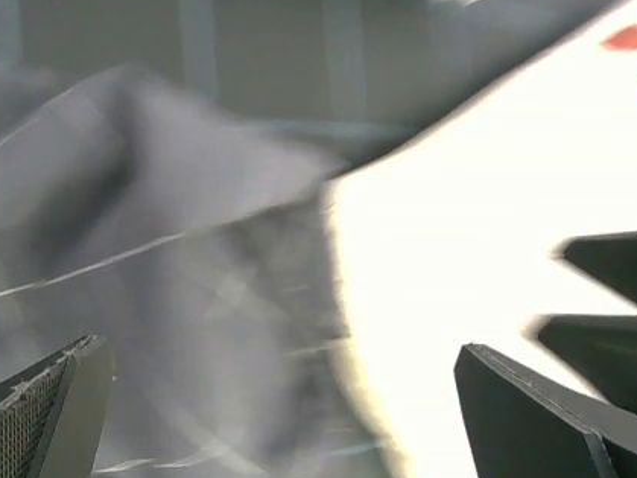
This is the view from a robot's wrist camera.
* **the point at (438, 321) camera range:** 14 inches
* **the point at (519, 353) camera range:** 15 inches
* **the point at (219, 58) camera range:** 14 inches
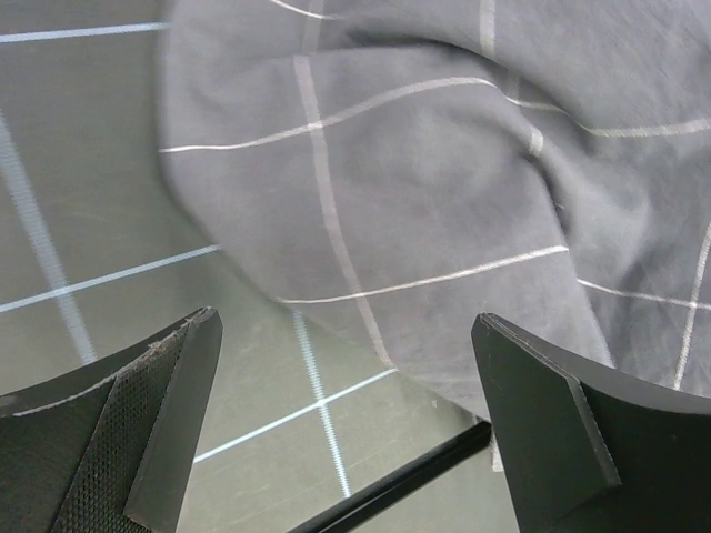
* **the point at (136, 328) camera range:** 9 inches
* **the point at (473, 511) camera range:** 13 inches
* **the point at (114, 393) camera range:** 3 inches
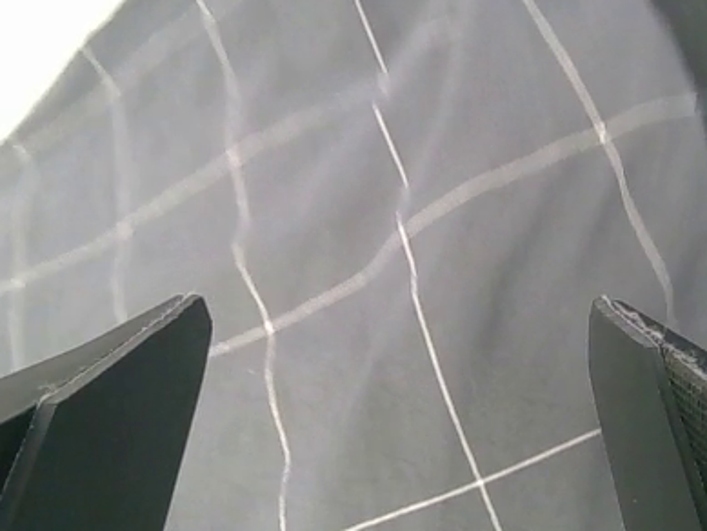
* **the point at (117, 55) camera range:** 17 inches
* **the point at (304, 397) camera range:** 12 inches
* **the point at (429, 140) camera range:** 12 inches
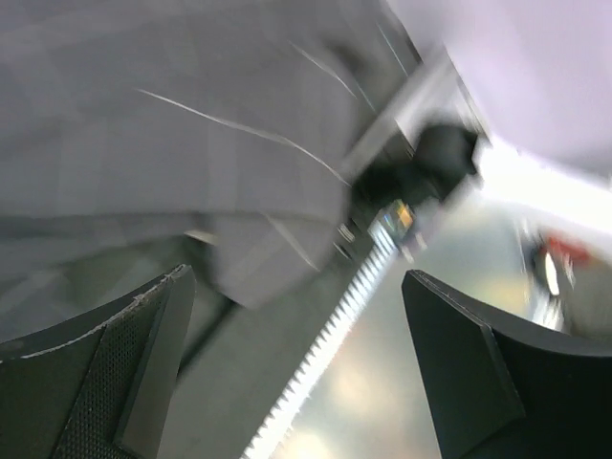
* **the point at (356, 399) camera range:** 18 inches
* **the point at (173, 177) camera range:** 11 inches
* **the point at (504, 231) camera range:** 28 inches
